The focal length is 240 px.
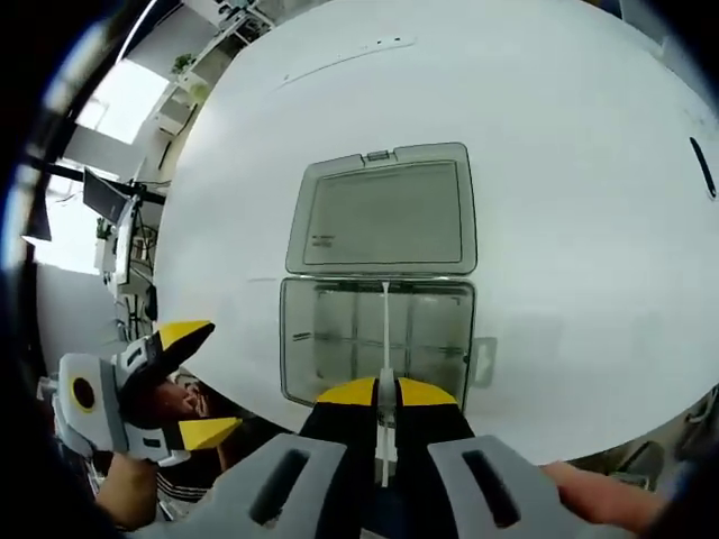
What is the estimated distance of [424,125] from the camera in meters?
0.22

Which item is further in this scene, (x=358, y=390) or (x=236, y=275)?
(x=236, y=275)

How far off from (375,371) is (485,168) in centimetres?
22.2

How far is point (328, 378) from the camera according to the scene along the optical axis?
22.8 centimetres

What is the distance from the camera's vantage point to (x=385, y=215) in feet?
0.67

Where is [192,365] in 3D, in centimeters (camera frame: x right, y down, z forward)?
(-36.4, 18.2, 33.4)

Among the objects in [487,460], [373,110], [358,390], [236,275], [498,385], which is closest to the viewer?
[487,460]

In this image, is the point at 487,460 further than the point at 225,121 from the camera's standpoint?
No

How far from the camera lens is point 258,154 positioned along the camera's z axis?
0.31 metres

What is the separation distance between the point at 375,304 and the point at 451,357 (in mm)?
84

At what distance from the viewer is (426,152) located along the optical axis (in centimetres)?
19.0

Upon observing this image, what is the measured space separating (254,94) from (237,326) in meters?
0.49

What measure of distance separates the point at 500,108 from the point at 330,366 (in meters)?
0.34

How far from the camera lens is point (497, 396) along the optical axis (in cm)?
17.1

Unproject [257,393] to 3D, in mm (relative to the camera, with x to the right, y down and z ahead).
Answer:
(-164, 165, 264)

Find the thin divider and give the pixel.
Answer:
(384, 337)

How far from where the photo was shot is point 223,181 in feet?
1.13

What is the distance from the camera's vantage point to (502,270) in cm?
18.3
